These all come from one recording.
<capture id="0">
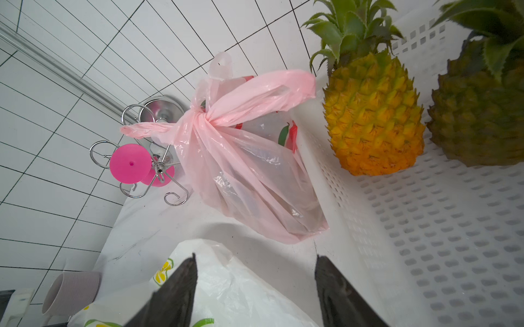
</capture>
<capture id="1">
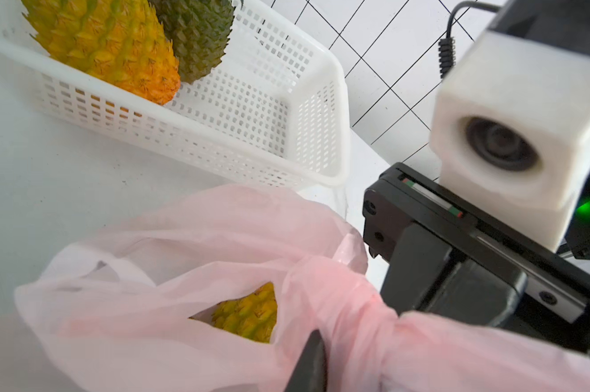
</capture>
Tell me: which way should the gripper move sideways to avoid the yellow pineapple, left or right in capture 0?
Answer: left
